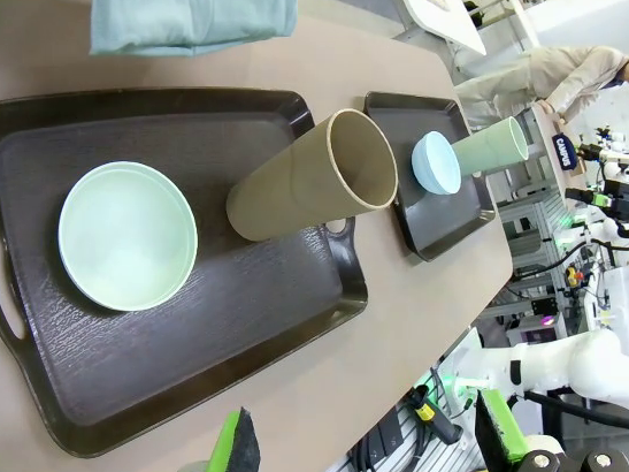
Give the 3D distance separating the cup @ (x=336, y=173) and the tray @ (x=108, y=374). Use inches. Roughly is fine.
10 inches
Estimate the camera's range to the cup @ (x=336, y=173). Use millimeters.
310 millimeters
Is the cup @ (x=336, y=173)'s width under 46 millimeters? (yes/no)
no
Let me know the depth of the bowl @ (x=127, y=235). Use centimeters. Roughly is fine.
32 centimeters
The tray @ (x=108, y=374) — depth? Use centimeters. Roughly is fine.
30 centimeters
